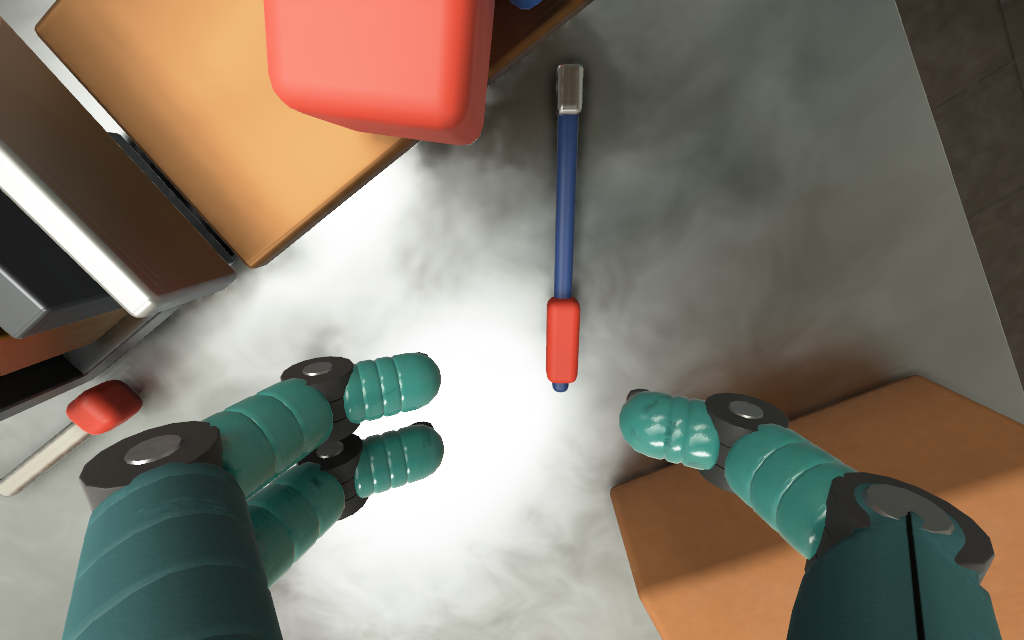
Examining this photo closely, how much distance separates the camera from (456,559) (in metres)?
0.295

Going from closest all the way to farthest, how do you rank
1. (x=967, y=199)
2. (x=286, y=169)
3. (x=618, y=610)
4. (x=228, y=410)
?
(x=228, y=410), (x=286, y=169), (x=618, y=610), (x=967, y=199)

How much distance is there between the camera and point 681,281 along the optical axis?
22.3 centimetres

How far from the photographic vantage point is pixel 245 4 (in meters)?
0.089

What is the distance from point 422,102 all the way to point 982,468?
0.887 ft

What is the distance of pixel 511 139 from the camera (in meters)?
0.201

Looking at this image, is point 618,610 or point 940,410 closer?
point 940,410

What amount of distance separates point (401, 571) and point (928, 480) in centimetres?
32.3

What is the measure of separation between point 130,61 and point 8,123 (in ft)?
0.095

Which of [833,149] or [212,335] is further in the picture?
[212,335]

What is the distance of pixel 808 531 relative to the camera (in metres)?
0.073

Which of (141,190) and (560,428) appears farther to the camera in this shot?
(560,428)

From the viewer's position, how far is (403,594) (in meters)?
0.309

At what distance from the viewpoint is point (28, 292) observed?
5.28 inches

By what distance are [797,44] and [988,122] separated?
130.2 cm

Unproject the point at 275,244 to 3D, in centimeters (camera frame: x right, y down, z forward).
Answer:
(-6.4, -2.0, 10.6)

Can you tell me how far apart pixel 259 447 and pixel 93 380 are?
28.6 cm

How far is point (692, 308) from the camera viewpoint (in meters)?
0.228

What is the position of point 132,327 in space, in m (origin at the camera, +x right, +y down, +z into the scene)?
(-0.213, 0.004, 0.221)

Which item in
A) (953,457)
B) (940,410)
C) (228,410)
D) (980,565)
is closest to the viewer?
(980,565)

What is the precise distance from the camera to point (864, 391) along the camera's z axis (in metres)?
0.242

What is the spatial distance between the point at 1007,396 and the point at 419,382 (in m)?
0.357

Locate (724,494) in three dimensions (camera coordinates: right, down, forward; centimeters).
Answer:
(12.0, 9.9, 22.2)
